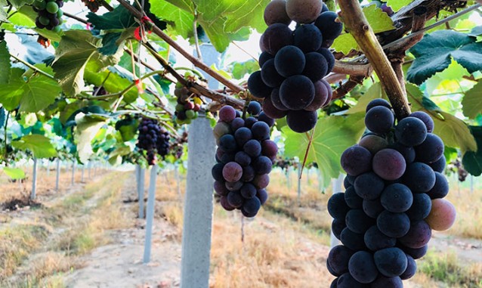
Prompt: Which has the larger distance to the camera, the single round grape at [297, 92] or the green leaf at [325, 143]?
Response: the green leaf

Prompt: Which has the larger distance to the camera, pixel [398, 215] or the grape bunch at [243, 159]?
Response: the grape bunch at [243, 159]

Prompt: Which has the larger distance to the camera, pixel [295, 57] or pixel [356, 119]?
Response: pixel [356, 119]

Prompt: What's the depth of pixel [198, 229] in this frame (inches)? A rough figure will do.
Response: 32 inches

Prompt: What is the distance between the single round grape at [297, 92] and the green leaf at [325, 143], measured point to point (inches)? A rough figure will do.
Response: 13 inches

Prompt: Between the grape bunch at [243, 159] and pixel [295, 57], how far is it (inches)? A rough figure will do.
Response: 9 inches

